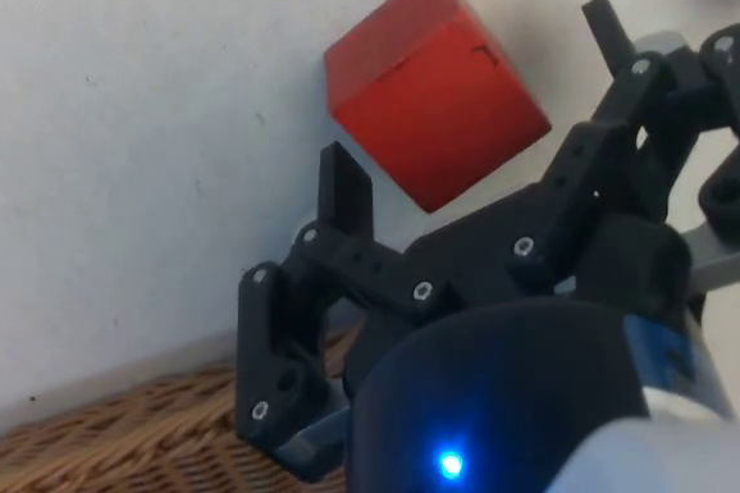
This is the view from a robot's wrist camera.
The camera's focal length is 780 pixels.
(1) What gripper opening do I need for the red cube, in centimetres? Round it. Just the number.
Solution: 5
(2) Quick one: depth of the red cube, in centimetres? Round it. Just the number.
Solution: 22
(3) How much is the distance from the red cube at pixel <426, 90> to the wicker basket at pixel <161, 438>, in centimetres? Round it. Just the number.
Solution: 16
